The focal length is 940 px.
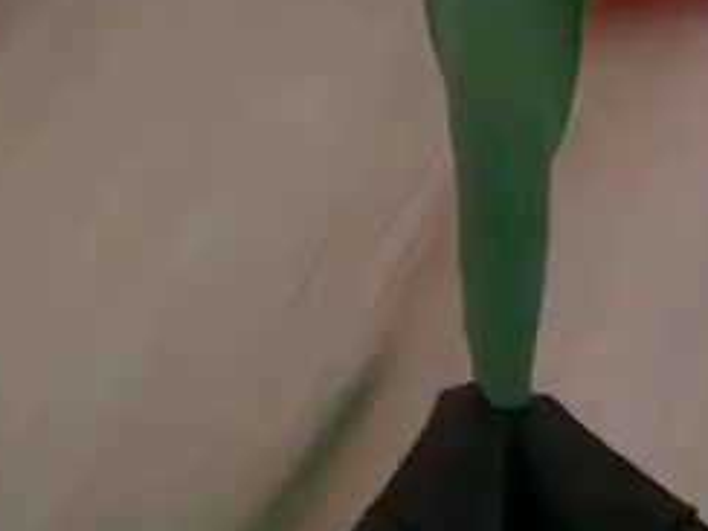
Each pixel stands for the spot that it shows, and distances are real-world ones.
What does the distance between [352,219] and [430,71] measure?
42mm

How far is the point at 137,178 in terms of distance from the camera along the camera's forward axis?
21.4 cm

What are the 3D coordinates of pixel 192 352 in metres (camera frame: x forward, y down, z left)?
(0.206, 0.019, 0.034)

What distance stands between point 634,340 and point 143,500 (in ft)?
0.372

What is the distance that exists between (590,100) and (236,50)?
0.281 ft

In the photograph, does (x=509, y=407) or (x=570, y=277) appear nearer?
(x=509, y=407)

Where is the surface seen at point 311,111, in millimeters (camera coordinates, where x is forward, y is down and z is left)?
(221, -36, 9)

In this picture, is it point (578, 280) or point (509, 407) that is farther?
point (578, 280)

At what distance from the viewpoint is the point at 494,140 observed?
9.8 centimetres

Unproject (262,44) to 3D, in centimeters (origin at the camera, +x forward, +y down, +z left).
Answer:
(22.5, -5.2, 2.1)

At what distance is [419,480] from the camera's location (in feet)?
0.264

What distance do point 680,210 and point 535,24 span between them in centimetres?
14.0

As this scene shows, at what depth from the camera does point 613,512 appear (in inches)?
2.90

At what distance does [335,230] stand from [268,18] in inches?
2.14

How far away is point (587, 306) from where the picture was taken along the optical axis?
0.214 meters

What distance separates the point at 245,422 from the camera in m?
0.203

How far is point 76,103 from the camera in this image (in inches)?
8.57

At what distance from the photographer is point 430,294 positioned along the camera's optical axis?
212 mm

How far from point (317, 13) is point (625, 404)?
4.61 inches

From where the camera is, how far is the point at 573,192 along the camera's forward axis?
0.221 metres
